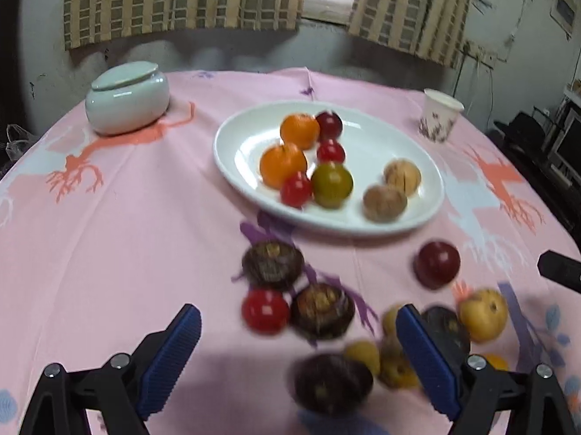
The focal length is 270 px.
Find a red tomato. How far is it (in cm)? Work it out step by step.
Location: (266, 310)
Endpoints: (241, 309), (288, 316)
Apparent span = √((288 - 241)² + (316 - 309)²) = 48 px
True span ≈ 2.9 cm
Depth = focal length · true span / apparent span = 270 · 2.9 / 48 = 16.3 cm
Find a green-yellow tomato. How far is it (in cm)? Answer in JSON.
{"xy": [331, 184], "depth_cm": 22.6}
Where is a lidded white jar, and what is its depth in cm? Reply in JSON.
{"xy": [127, 99], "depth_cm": 27.5}
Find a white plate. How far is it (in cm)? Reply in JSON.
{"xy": [236, 147], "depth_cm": 28.3}
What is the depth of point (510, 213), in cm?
29.5
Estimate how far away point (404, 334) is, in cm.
9.9
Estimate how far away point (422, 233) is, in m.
0.250
